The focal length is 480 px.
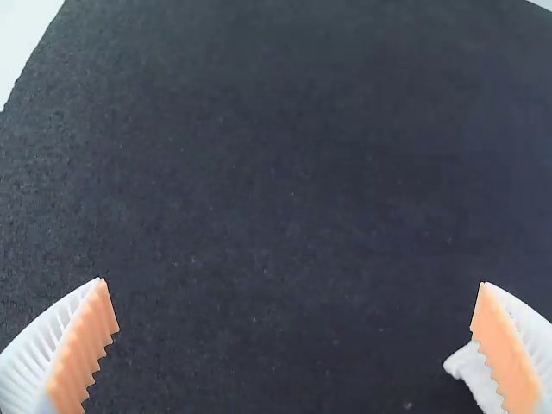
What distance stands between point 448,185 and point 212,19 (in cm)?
25.2

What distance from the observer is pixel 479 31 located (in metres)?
0.501

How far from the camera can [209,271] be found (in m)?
0.261

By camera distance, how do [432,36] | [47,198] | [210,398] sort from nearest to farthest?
[210,398] → [47,198] → [432,36]

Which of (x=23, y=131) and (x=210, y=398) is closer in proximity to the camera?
(x=210, y=398)

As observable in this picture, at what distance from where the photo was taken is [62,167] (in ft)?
0.911

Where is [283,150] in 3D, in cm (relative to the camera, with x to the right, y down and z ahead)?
(-1.0, -4.4, 32.1)

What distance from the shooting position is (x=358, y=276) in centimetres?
27.9

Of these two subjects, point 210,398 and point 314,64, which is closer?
point 210,398

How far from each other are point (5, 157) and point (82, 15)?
7.13 inches

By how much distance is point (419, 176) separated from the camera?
1.097ft

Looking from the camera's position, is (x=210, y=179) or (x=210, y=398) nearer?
(x=210, y=398)

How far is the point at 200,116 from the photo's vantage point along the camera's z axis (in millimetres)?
324

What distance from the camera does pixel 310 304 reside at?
262 mm

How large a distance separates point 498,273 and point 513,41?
368mm

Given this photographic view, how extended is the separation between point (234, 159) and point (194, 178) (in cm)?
3.1

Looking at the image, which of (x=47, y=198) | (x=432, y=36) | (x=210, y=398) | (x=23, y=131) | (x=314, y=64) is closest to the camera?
(x=210, y=398)

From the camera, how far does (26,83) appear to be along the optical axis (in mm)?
313

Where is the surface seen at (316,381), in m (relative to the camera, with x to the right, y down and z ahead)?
(0.010, 0.087, 0.238)

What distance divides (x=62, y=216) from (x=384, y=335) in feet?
0.669

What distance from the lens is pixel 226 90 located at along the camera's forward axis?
344 millimetres

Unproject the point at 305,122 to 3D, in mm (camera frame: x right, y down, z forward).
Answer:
(6, -68, 341)
